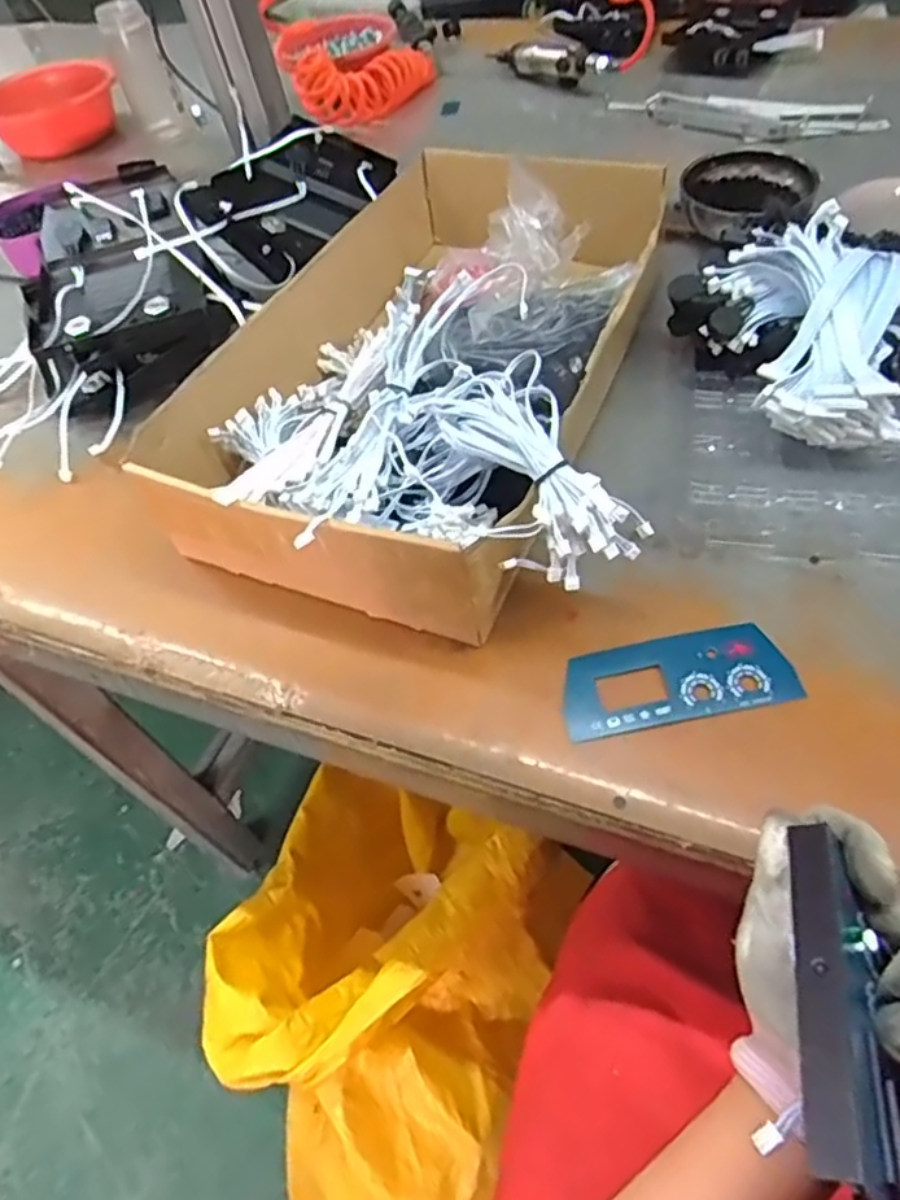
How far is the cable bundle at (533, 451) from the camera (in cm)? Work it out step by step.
Edges: (445, 390), (577, 590)
True size ≈ 15.3 cm
Size in pixels = √((577 - 445)² + (590 - 390)²) = 240 px
Focal length ≈ 760 px
Depth = focal length · true size / size in pixels = 760 · 15.3 / 240 = 48.5 cm
